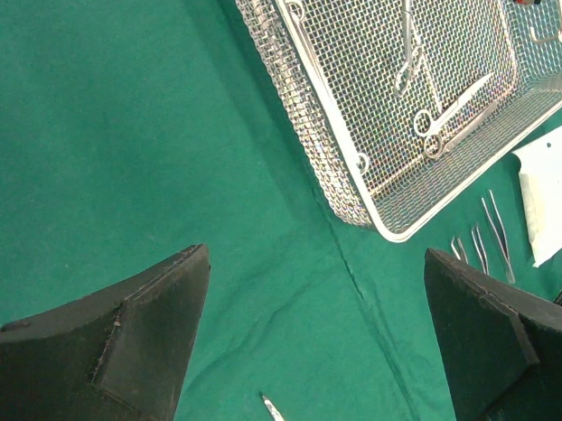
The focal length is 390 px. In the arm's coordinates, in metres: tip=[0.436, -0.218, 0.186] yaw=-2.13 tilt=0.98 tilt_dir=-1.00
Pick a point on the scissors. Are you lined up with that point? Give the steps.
Scissors: at (437, 123)
Spot straight below the gripper: (199, 227)
Offset right in the picture ~ 0.242 m
Offset up in the picture ~ 0.100 m
Picture right, in the arm's axes = (cos(yaw), sin(yaw)) = (cos(-2.13), sin(-2.13)) = (-0.531, -0.848)
Picture up, in the arm's axes = (-sin(yaw), cos(yaw)) = (0.848, -0.531)
Move = offset right * picture right + offset up * picture up = 0.242 * (-0.531, -0.848) + 0.100 * (0.848, -0.531) = (-0.044, -0.258) m
Goal = tip + move = (0.436, -0.218) + (-0.044, -0.258) = (0.392, -0.476) m
Length of the move = sqrt((-0.044)**2 + (-0.258)**2) = 0.262 m
Lined up (within 0.02 m)? 0.262 >= 0.02, so no
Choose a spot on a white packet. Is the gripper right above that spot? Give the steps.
White packet: at (551, 192)
Spot straight below the gripper: (199, 227)
Offset right in the picture ~ 0.425 m
Offset up in the picture ~ 0.029 m
Picture right, in the arm's axes = (cos(yaw), sin(yaw)) = (cos(-2.13), sin(-2.13)) = (-0.531, -0.848)
Picture up, in the arm's axes = (-sin(yaw), cos(yaw)) = (0.848, -0.531)
Move = offset right * picture right + offset up * picture up = 0.425 * (-0.531, -0.848) + 0.029 * (0.848, -0.531) = (-0.201, -0.376) m
Goal = tip + move = (0.436, -0.218) + (-0.201, -0.376) = (0.235, -0.594) m
Length of the move = sqrt((-0.201)**2 + (-0.376)**2) = 0.426 m
Lined up (within 0.02 m)? 0.426 >= 0.02, so no
